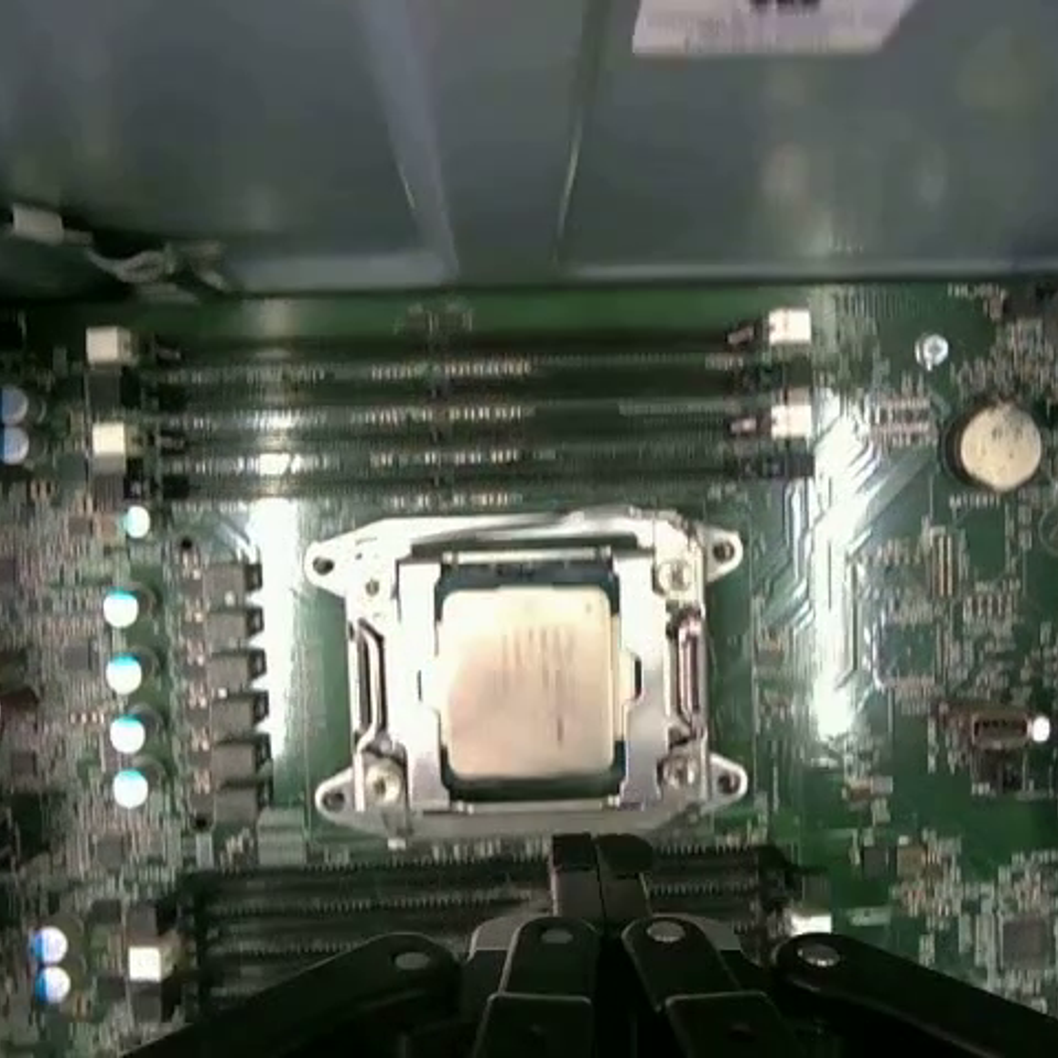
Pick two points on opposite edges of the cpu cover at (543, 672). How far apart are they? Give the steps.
Actual span ≈ 8.2 cm
Edges: (350, 681), (705, 666)
Span in pixels = sqrt((705 - 350)^2 + (681 - 666)^2) = 355 px
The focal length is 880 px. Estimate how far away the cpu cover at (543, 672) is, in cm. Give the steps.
Distance from the camera = focal length * actual span / span in pixels = 880 * 8.2 / 355 = 20.3 cm
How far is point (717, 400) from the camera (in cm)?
20.5
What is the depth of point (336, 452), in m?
0.20
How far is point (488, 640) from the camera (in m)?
0.20
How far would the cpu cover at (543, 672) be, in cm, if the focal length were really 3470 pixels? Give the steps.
Distance from the camera = focal length * actual span / span in pixels = 3470 * 8.2 / 355 = 80.2 cm
